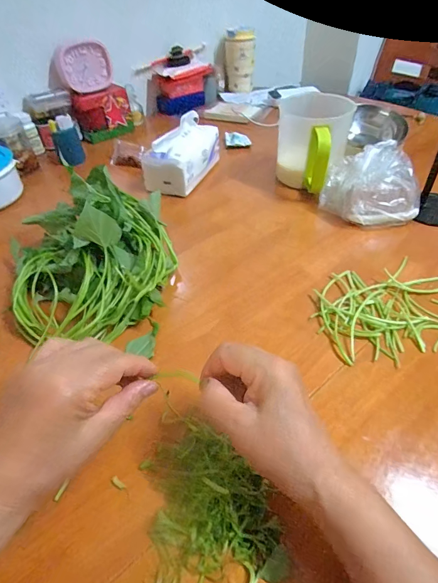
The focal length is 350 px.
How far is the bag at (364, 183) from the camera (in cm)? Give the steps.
Opposite edges: (321, 192), (421, 192)
Physical span ≈ 15.9 cm
Span in the image = 421 - 321 = 100 px
Distance = focal length * physical span / span in the image = 350 * 15.9 / 100 = 55.6 cm
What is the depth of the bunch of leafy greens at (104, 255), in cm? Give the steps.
Opposite edges: (101, 165), (102, 341)
Physical span ≈ 22.7 cm
Span in the image = sqrt((102 - 101)^2 + (341 - 165)^2) = 176 px
Distance = focal length * physical span / span in the image = 350 * 22.7 / 176 = 45.1 cm
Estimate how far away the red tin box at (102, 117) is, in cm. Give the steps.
Opposite edges: (74, 117), (129, 104)
Physical span ≈ 14.4 cm
Span in the image = sqrt((129 - 74)^2 + (117 - 104)^2) = 57 px
Distance = focal length * physical span / span in the image = 350 * 14.4 / 57 = 88.4 cm
